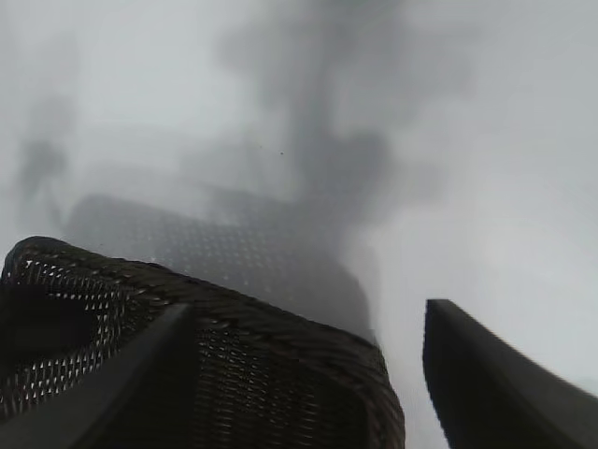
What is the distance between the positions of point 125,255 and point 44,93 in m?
0.207

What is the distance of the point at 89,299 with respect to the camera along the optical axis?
39.3 cm

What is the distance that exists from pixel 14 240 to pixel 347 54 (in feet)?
1.260

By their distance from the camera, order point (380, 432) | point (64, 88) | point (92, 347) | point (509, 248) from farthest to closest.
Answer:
point (64, 88), point (92, 347), point (509, 248), point (380, 432)

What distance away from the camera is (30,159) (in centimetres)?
50.0

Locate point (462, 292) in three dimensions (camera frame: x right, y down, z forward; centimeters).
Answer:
(10.5, 5.1, 31.7)

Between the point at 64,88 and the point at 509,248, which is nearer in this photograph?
the point at 509,248

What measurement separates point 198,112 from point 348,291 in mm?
204

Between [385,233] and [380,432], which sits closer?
[380,432]

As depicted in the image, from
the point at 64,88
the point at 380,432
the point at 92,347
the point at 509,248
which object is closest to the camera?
the point at 380,432

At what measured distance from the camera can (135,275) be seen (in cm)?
29.4

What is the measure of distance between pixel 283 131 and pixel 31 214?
0.946 feet

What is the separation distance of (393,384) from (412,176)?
14.4 centimetres

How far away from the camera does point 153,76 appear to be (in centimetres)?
44.5

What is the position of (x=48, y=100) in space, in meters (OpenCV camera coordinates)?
(-0.262, -0.117, 0.498)

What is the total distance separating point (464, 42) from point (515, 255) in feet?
0.489

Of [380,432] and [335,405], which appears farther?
[335,405]

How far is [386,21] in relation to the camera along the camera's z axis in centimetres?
35.8

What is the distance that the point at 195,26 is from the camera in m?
0.431

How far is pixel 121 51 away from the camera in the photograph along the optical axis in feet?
1.522

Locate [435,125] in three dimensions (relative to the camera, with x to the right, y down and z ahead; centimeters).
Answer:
(9.3, -6.2, 33.5)

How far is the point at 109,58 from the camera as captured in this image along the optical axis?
0.470 m

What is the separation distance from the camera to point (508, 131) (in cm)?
31.6
